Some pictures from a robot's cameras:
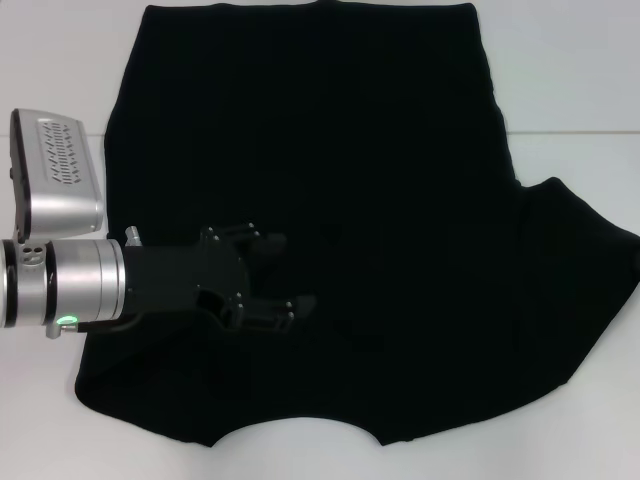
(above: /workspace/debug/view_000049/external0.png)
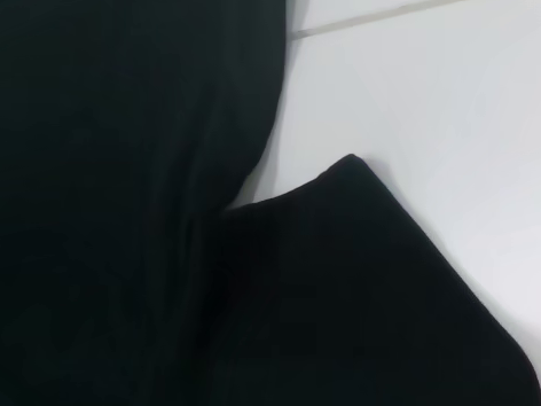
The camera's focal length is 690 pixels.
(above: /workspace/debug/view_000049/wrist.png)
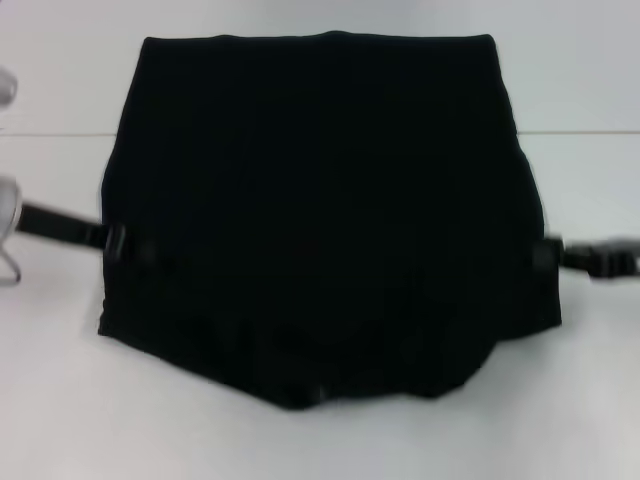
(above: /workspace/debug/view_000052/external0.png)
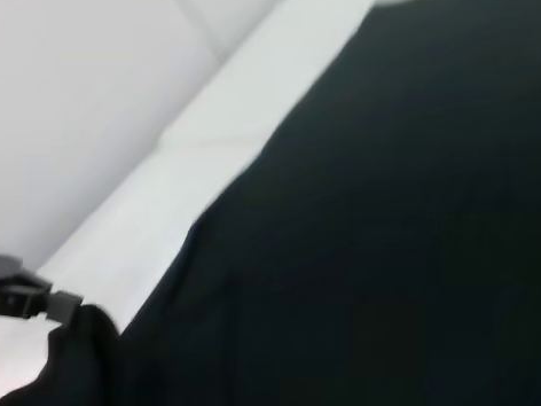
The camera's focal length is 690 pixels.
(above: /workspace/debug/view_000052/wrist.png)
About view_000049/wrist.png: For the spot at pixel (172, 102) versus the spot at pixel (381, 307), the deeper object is the spot at pixel (172, 102).
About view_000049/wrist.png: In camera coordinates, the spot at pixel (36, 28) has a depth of 45.8 centimetres.
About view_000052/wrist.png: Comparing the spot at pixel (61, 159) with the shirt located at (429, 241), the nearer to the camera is the shirt located at (429, 241).
